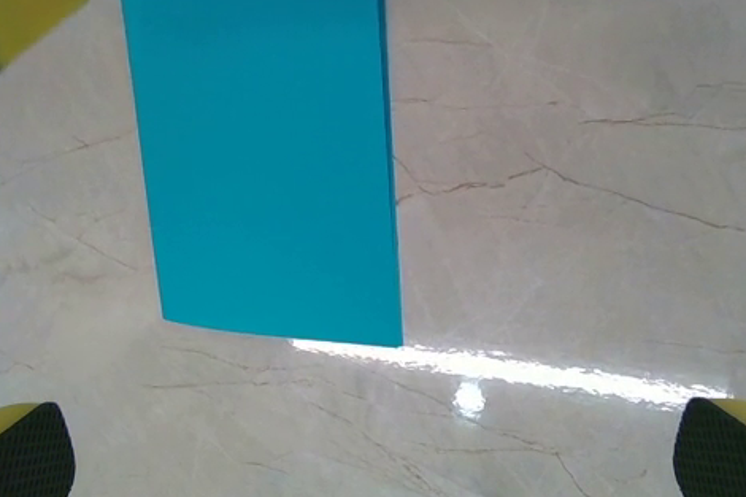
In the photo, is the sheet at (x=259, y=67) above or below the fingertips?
above
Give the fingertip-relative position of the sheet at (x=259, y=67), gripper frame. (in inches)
left by 1.4; up by 0.9; forward by 5.0
